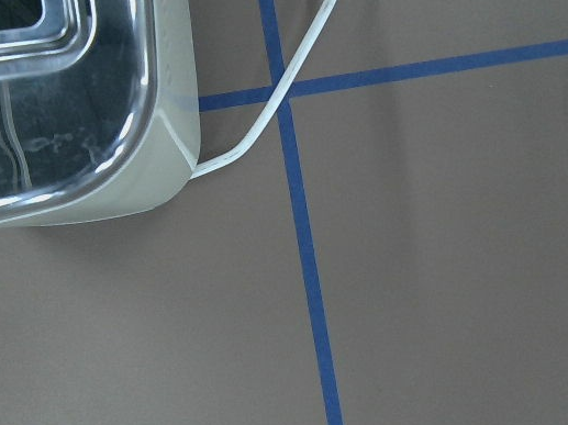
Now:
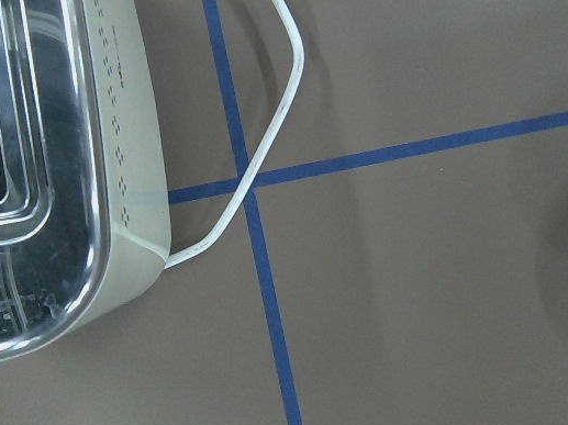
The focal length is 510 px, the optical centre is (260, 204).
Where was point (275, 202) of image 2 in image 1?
[310, 114]
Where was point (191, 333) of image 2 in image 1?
[217, 249]
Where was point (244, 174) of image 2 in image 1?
[279, 80]
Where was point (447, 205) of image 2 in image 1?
[495, 125]
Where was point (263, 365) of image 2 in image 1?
[291, 285]
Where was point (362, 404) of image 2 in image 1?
[393, 331]
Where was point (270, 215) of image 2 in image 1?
[306, 128]
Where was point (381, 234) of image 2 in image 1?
[423, 153]
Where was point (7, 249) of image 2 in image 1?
[41, 80]
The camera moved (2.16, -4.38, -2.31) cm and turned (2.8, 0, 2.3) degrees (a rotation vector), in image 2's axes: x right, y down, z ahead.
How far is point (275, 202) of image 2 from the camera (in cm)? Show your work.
Match in image 1: (310, 114)
Lens distortion: small
Corrected for the turn = (310, 114) rotated by (-2.8, 0, -2.3) degrees = (306, 138)
Disparity in y = 138 - 202 = -64 px
Pixels from centre = 138 - 204 = -66 px
Depth = (focal length * move down - pixels from centre * move ahead) / disparity = (510 * (-4.38) - (-66) * (-2.31)) / (-64) = (-2233.8 - 152.46) / (-64) = -2386.26 / (-64) = 37.3 cm
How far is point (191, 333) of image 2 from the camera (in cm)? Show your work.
Match in image 1: (217, 249)
Lens distortion: small
Corrected for the turn = (217, 249) rotated by (-2.8, 0, -2.3) degrees = (219, 276)
Disparity in y = 276 - 333 = -57 px
Pixels from centre = 276 - 204 = 72 px
Depth = (focal length * move down - pixels from centre * move ahead) / disparity = (510 * (-4.38) - 72 * (-2.31)) / (-57) = (-2233.8 - (-166.32)) / (-57) = -2067.48 / (-57) = 36.3 cm
